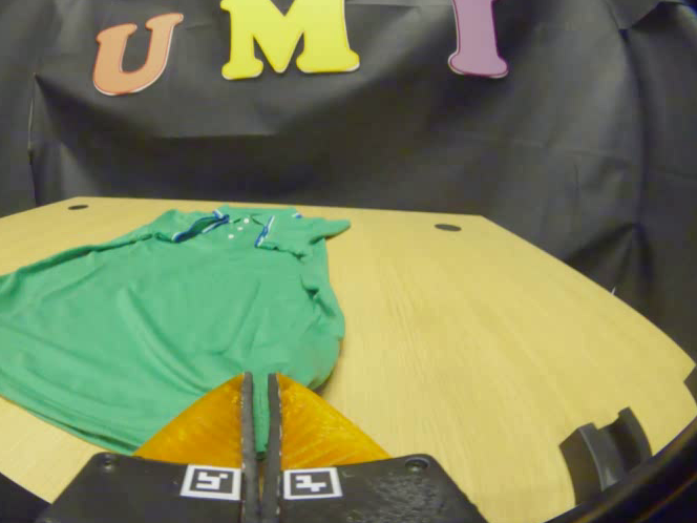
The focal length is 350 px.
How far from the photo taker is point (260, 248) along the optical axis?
0.43 m

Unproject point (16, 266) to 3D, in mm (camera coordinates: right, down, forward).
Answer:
(-414, 21, 270)

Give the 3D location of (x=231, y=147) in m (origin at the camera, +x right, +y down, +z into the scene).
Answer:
(-0.282, -0.322, 0.754)

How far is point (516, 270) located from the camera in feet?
1.42

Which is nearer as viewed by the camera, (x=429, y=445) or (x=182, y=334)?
(x=429, y=445)

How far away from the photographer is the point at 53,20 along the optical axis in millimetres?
506

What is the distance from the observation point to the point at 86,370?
0.16 meters

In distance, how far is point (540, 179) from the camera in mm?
691

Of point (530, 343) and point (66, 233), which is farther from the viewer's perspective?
point (66, 233)

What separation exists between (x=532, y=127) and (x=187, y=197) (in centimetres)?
92.7

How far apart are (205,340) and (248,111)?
0.70 meters

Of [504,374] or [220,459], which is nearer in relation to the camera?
[220,459]

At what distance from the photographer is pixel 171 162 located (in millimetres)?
776

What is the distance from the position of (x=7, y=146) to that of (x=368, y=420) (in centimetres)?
120.1

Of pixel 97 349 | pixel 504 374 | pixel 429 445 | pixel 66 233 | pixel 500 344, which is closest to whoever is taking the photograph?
pixel 429 445

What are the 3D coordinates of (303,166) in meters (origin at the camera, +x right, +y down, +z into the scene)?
(-0.101, -0.259, 0.776)

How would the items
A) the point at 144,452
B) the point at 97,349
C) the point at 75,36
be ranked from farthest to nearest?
the point at 75,36 > the point at 97,349 > the point at 144,452

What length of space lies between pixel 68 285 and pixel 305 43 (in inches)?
29.49

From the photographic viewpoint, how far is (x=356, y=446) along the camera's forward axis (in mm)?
91

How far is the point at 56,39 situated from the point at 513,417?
4.782 feet

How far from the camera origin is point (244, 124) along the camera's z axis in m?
0.72

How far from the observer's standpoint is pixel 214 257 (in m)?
0.39

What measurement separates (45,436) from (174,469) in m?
0.13
